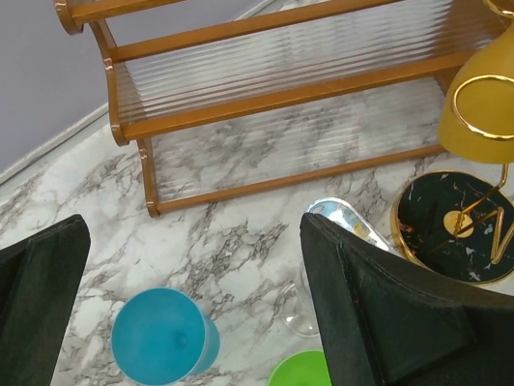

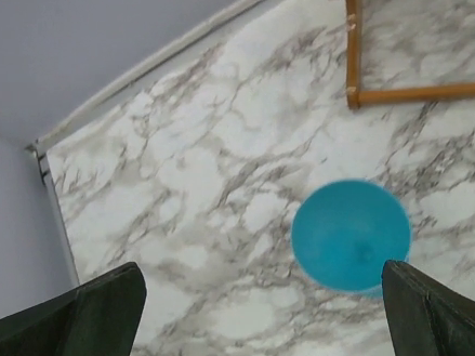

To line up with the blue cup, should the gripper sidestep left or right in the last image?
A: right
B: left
A
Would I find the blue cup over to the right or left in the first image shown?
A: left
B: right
A
